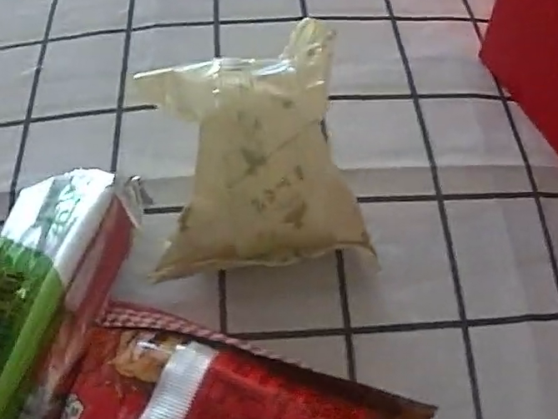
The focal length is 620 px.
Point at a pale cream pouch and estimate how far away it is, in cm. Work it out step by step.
Pixel: (270, 197)
Endpoints: (238, 59), (263, 263)
Apparent size = sqrt((263 - 238)**2 + (263 - 59)**2) = 206 px
True size ~ 6.1 cm
Depth = focal length * true size / apparent size = 620 * 6.1 / 206 = 18.4 cm
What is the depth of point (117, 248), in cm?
17.7
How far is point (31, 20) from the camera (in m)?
0.258
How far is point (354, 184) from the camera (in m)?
0.210
